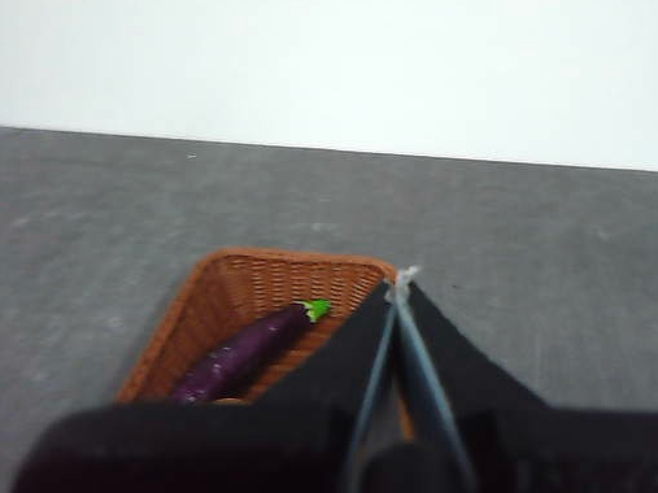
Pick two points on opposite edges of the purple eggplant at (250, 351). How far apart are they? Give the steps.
Physical span ~ 3.9 cm
Edge pixels: (236, 333), (263, 368)
Span in pixels = sqrt((263 - 236)**2 + (368 - 333)**2) = 44 px
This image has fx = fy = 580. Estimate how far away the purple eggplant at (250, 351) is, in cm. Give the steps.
Distance from the camera = focal length * physical span / span in pixels = 580 * 3.9 / 44 = 51.4 cm
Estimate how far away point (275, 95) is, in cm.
82.0
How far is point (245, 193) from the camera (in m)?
0.750
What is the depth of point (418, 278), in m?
0.640
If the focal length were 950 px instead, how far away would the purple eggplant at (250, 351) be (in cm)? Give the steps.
Distance from the camera = focal length * physical span / span in pixels = 950 * 3.9 / 44 = 84.2 cm
